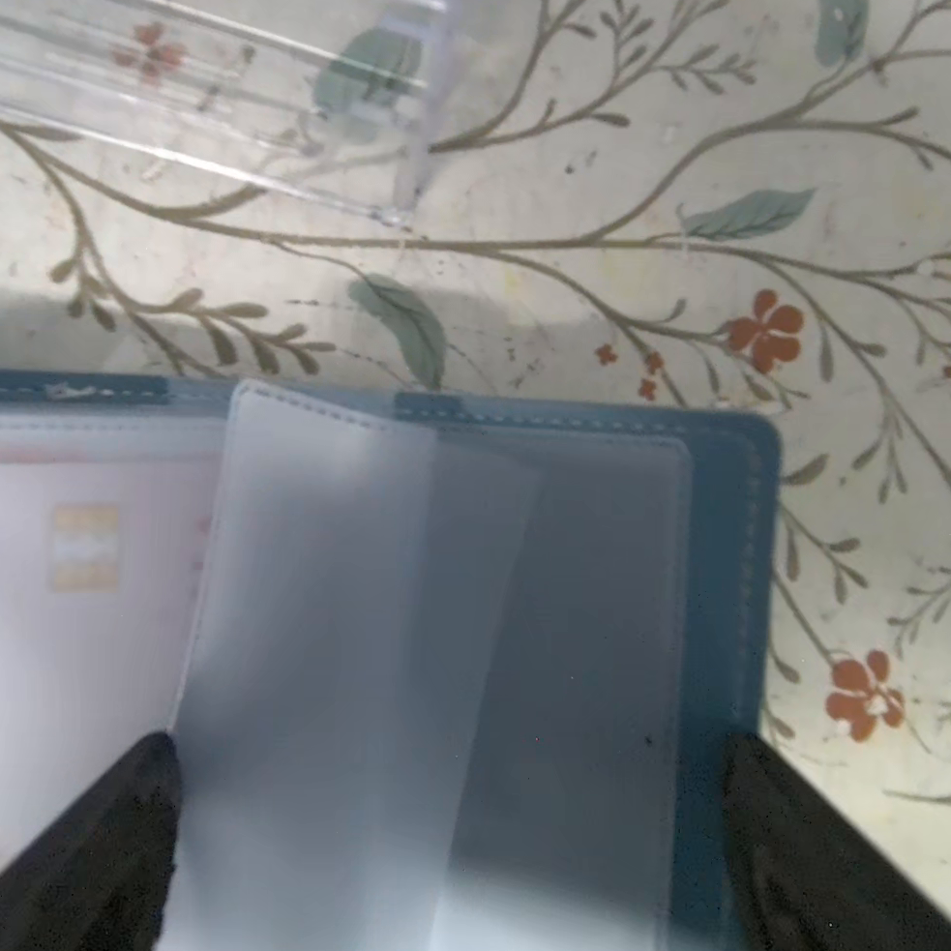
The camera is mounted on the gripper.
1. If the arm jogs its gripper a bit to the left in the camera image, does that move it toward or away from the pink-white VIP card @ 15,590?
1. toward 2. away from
1.
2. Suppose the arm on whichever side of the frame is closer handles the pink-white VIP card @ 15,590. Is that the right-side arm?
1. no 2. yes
1.
